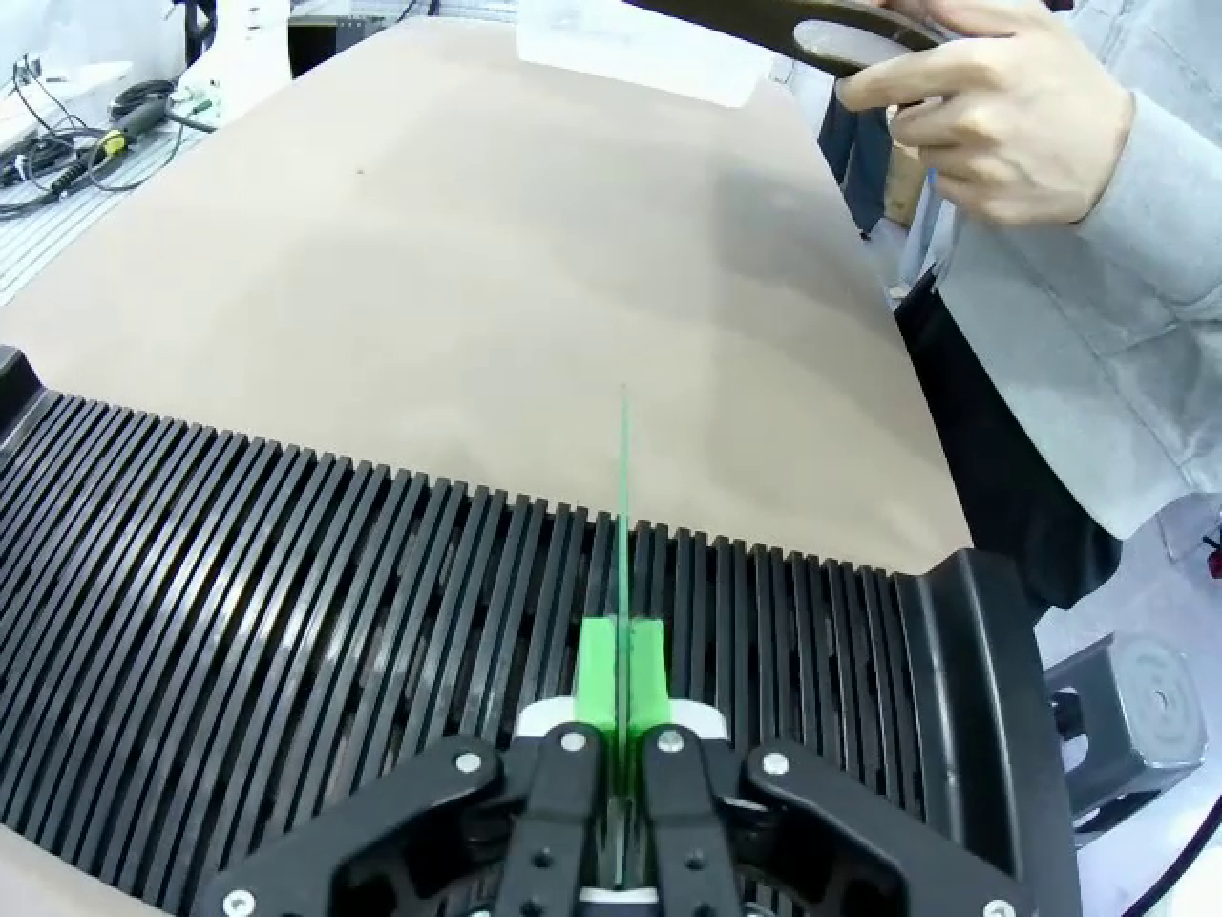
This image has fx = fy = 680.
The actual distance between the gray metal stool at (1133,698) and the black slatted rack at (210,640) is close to 120.7 cm.
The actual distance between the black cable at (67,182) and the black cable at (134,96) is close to 33.2 cm.
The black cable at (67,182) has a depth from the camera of 63.7 cm.
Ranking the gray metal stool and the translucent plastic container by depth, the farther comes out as the gray metal stool.
